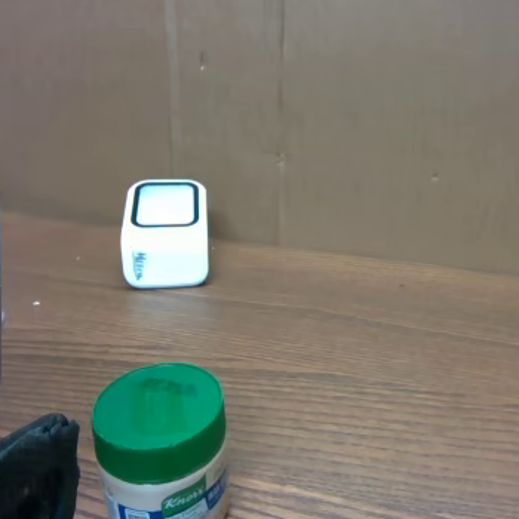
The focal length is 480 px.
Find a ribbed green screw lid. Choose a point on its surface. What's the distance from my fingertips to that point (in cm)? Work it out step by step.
Where the fingertips would meet: at (328, 441), depth ≈ 9.5 cm
Ribbed green screw lid: at (160, 407), depth ≈ 24.7 cm
Ahead = object depth - fingertip depth = 24.7 - 9.5 = 15.2 cm
Right of the fingertips ≈ -8.6 cm
Down from the fingertips ≈ 3.8 cm
Straight-line distance = √(ahead² + right² + down²) = √(15.2² + (-8.6)² + 3.8²) = 17.9 cm
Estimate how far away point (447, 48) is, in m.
0.528
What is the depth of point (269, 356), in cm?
43.0
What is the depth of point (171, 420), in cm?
23.8
